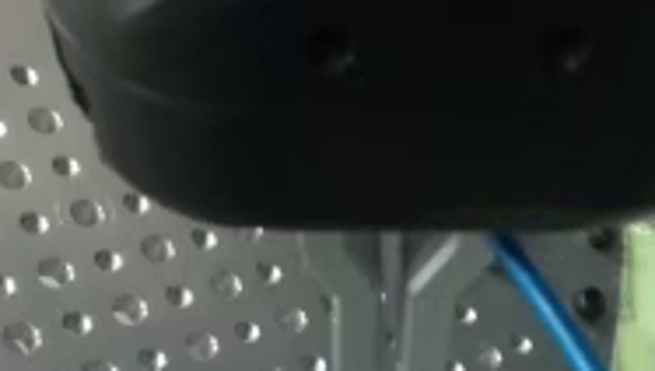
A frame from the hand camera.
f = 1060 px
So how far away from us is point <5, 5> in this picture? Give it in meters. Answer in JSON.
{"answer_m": 0.29}
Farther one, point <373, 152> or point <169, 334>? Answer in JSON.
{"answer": "point <169, 334>"}
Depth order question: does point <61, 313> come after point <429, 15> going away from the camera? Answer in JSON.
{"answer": true}
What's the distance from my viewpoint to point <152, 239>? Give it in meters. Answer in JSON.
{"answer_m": 0.27}
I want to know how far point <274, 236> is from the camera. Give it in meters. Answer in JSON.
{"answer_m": 0.29}
